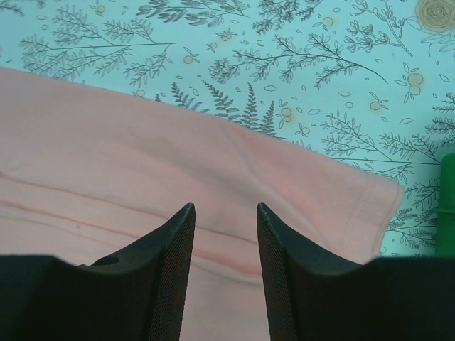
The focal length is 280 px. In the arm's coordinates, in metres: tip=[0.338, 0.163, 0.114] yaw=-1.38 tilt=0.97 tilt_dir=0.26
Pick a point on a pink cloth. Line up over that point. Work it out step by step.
Pink cloth: pixel (100, 163)
Going straight down, the gripper lands at: (237, 206)
Gap right in the image ≈ -0.128 m
Gap up in the image ≈ 0.039 m
Image right, in the arm's axes = (cos(yaw), sin(yaw)) = (cos(-1.38), sin(-1.38)) = (0.190, -0.982)
Image up, in the arm's axes = (-sin(yaw), cos(yaw)) = (0.982, 0.190)
Move = gap right · image right + gap up · image up = -0.128 · (0.190, -0.982) + 0.039 · (0.982, 0.190) = (0.014, 0.133) m
Goal = tip + move = (0.338, 0.163) + (0.014, 0.133) = (0.352, 0.296) m
Distance to move = √(0.014² + 0.133²) = 0.134 m
Lined up before the move (within 0.02 m)? 0.134 ≥ 0.02, so no
